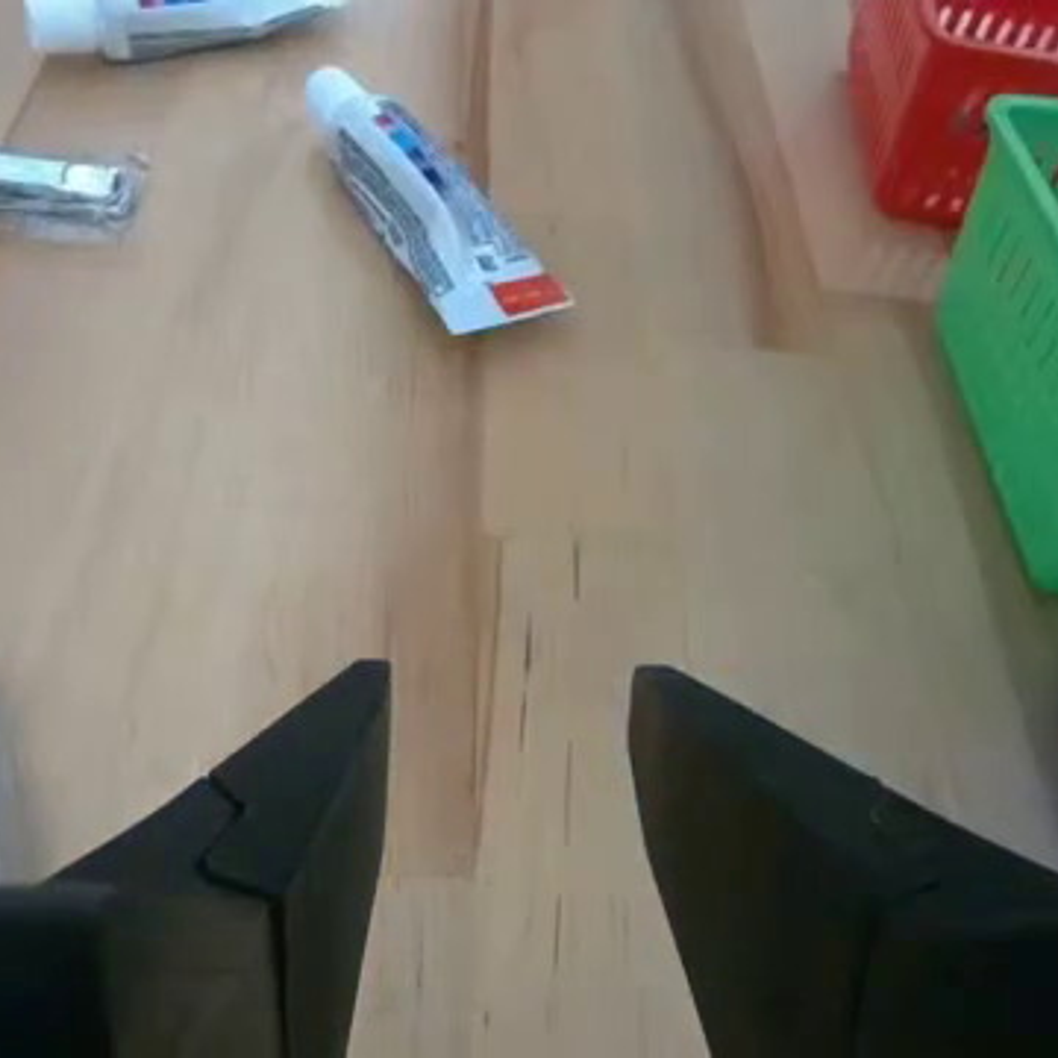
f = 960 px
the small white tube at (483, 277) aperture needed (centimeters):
2.6
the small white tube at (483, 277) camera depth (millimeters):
235
